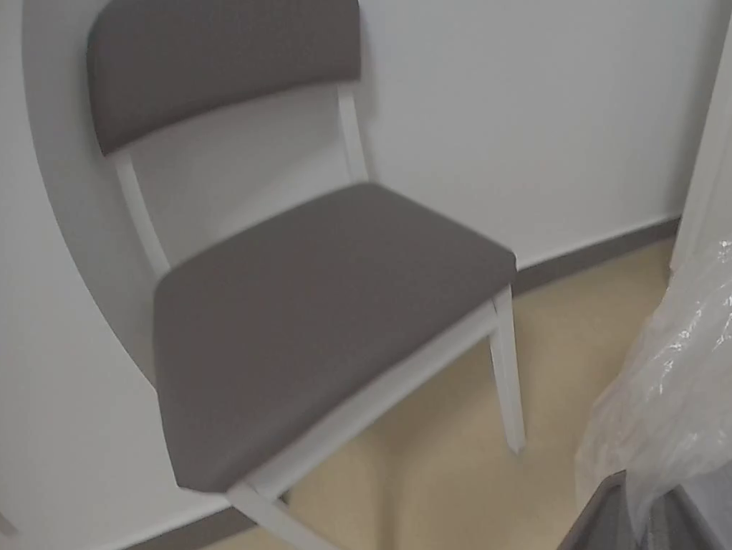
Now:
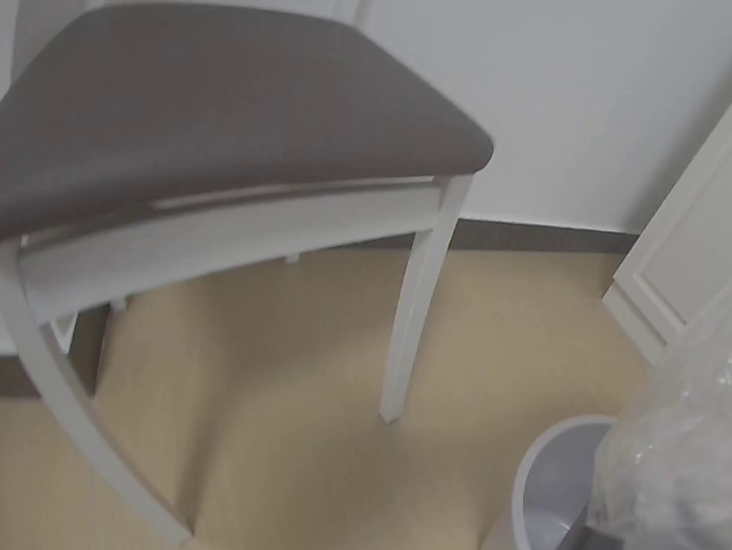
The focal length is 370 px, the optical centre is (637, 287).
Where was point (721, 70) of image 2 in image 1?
[700, 38]
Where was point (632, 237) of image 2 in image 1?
[676, 221]
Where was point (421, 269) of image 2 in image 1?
[501, 348]
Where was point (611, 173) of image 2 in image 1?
[636, 174]
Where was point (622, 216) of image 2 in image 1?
[663, 202]
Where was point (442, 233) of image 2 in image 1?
[505, 324]
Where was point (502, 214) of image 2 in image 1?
[555, 248]
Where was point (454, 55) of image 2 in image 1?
[459, 149]
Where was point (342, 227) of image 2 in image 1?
[438, 357]
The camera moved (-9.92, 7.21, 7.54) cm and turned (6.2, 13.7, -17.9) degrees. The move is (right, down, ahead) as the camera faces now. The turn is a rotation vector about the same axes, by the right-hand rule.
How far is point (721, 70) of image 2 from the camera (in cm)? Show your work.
Same point in image 1: (700, 38)
Lens distortion: too large to triangulate
Estimated depth ≈ 94.8 cm
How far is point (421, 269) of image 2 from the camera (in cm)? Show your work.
Same point in image 1: (501, 348)
Lens distortion: too large to triangulate
Estimated depth ≈ 33.3 cm
